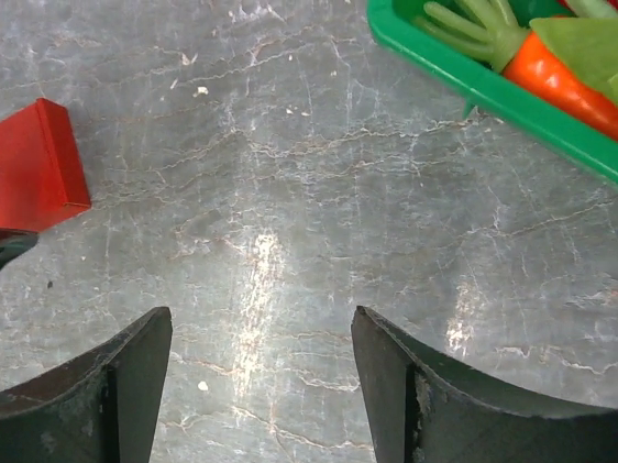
What's the along-axis gap between the gripper tips and the green crate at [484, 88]?
A. 1.3 in B. 3.4 in C. 5.4 in D. 2.1 in
B
Which side of the fingers is the green crate on, and how far over?
A. 3.7 in right B. 3.7 in left
A
